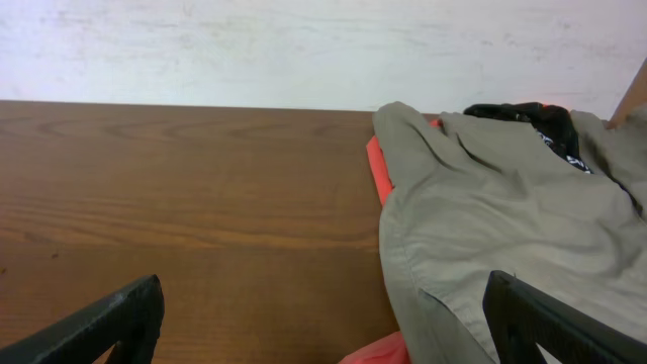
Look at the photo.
the khaki garment at column 492, row 207 offset from gripper (L/R) - Right 18.0 centimetres.
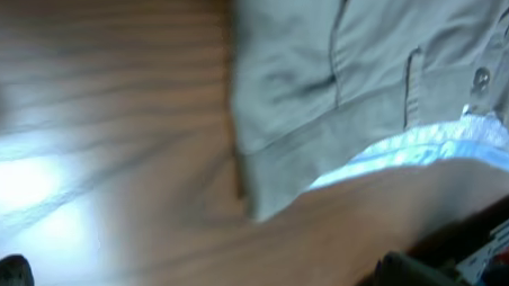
the khaki garment at column 400, row 36 offset from gripper (L/R) - Right 11.3 centimetres.
